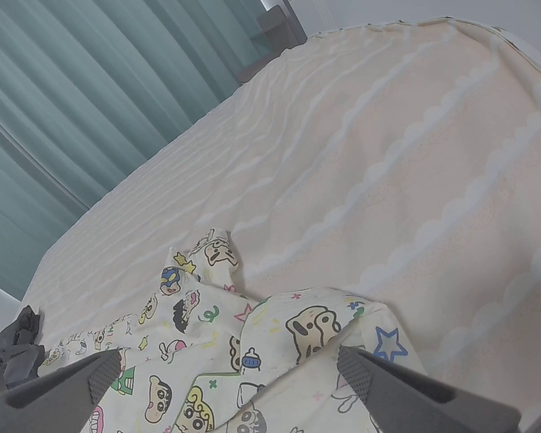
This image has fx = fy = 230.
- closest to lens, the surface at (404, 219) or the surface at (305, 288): the surface at (404, 219)
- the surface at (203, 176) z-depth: 53cm
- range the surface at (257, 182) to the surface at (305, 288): 21cm
